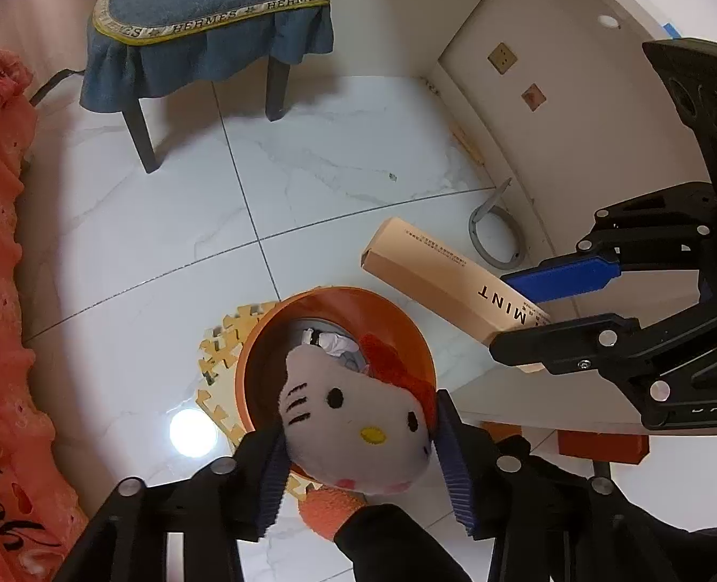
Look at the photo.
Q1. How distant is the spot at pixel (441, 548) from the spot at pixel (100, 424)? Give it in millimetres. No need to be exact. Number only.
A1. 693

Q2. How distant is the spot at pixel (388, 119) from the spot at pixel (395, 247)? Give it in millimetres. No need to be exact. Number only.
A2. 936

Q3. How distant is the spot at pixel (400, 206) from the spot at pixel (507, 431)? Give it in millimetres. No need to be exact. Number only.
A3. 626

